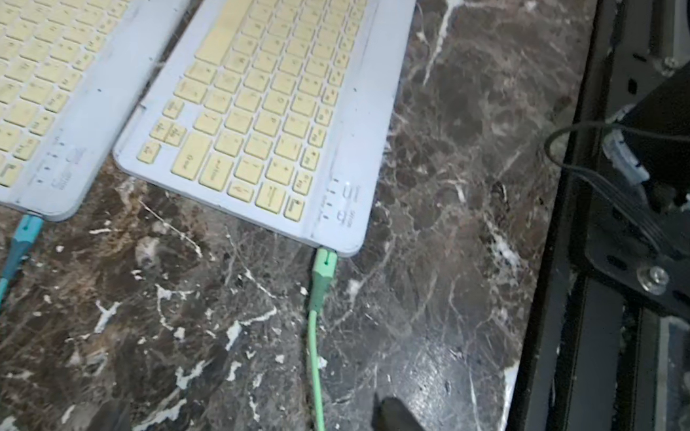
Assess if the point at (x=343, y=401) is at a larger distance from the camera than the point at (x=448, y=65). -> no
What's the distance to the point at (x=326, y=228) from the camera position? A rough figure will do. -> approx. 245 mm
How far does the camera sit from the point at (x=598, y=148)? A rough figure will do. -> approx. 323 mm
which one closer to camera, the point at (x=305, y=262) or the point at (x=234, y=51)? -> the point at (x=305, y=262)
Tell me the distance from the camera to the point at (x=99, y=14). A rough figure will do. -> approx. 263 mm
